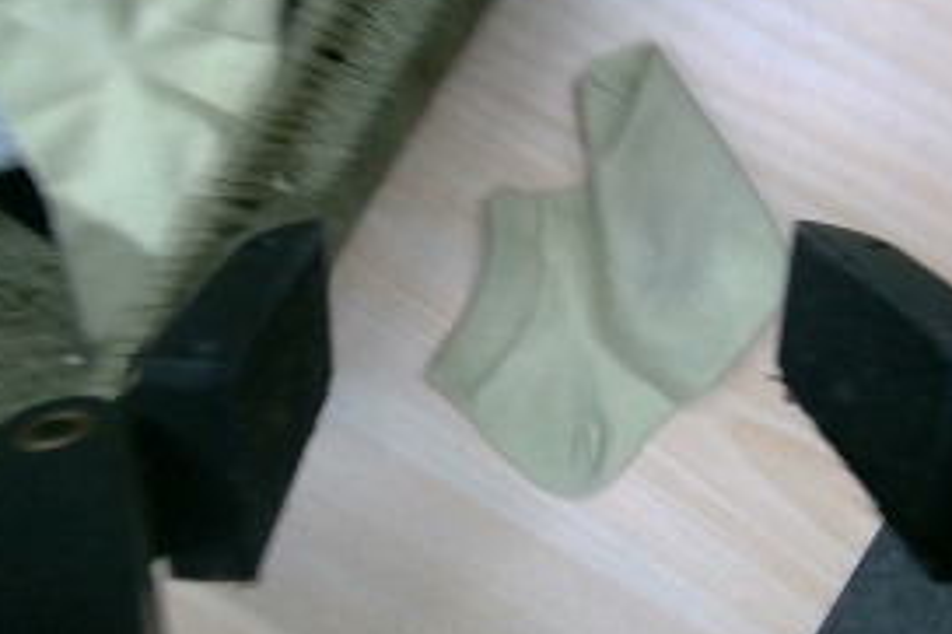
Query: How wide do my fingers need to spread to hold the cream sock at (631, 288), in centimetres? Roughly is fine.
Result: 12
